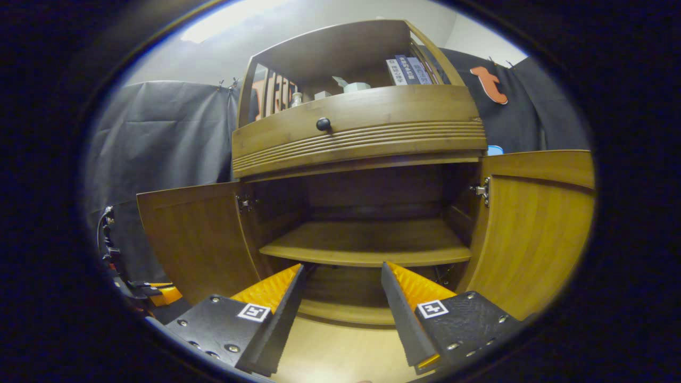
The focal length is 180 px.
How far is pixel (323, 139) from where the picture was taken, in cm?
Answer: 28.4 cm
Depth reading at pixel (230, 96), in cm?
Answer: 77.7 cm
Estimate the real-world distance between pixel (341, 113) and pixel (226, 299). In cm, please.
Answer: 31.4 cm
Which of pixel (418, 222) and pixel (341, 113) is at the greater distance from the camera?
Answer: Pixel (418, 222)
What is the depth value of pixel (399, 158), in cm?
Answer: 26.1 cm
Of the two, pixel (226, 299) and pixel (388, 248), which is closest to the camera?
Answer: Pixel (226, 299)
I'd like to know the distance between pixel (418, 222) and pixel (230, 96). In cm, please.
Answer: 133.5 cm
